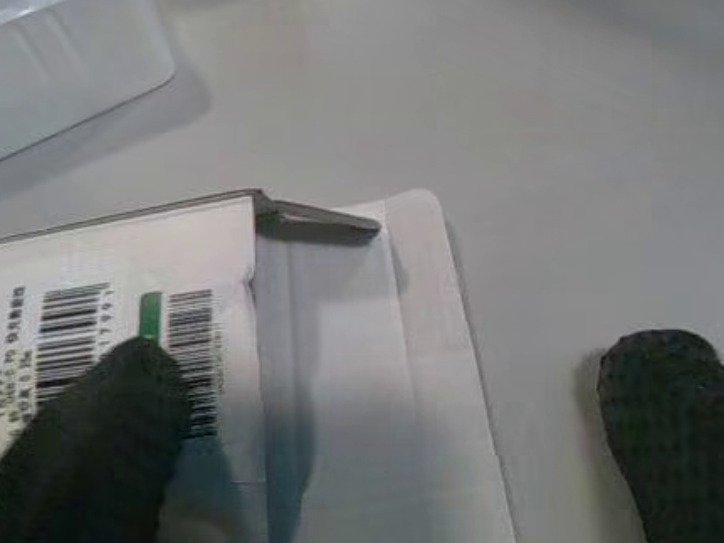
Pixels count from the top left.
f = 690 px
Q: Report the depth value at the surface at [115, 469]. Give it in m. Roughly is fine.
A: 0.07 meters
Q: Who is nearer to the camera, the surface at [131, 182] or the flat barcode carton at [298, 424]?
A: The flat barcode carton at [298, 424]
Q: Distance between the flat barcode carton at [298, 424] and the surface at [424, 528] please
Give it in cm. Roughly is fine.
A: 3 centimeters
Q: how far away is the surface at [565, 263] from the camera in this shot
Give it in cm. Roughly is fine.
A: 12 centimeters
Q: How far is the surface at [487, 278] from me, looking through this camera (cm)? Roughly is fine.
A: 12 centimeters
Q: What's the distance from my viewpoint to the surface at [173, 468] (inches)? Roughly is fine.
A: 4 inches
